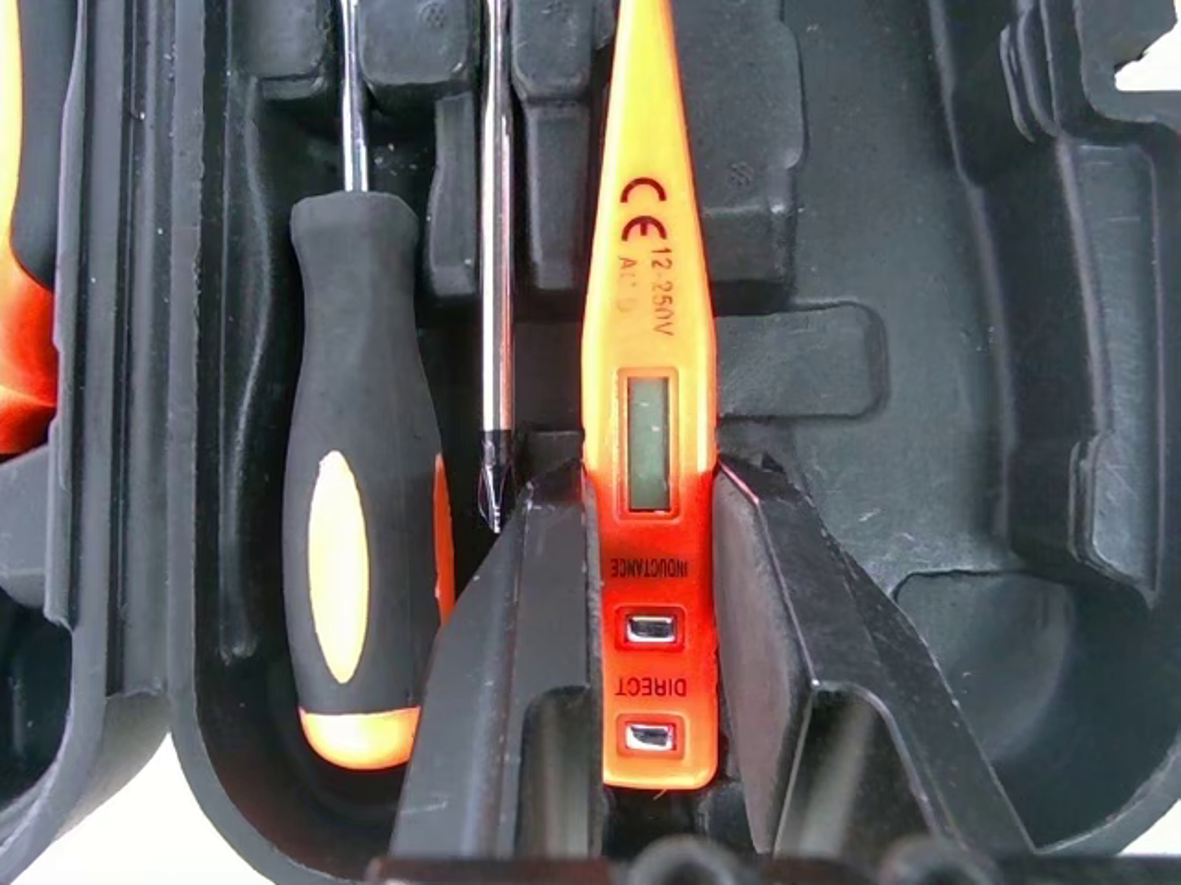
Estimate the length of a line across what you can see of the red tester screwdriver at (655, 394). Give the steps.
True span ≈ 1.7 cm
Opposite edges: (584, 395), (715, 394)
Apparent span = √((715 − 584)² + (395 − 394)²) = 131 px
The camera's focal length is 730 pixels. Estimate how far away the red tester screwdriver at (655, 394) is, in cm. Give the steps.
Distance = focal length × true span / apparent span = 730 × 1.7 / 131 = 9.5 cm
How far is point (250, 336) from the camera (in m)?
0.11
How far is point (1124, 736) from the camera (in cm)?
9.6
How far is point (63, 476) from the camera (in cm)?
10.0
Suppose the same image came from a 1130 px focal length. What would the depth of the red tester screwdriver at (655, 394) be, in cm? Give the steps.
Distance = focal length × true span / apparent span = 1130 × 1.7 / 131 = 14.7 cm
